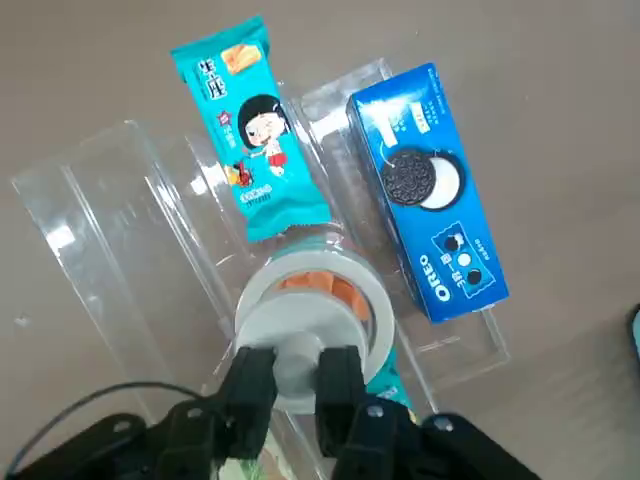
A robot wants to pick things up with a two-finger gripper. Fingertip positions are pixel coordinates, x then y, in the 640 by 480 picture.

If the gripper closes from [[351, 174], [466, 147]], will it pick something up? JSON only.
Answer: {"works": true}

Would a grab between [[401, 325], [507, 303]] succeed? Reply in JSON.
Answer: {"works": false, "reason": "slips"}

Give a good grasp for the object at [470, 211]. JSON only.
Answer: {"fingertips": [[375, 235], [483, 203]]}

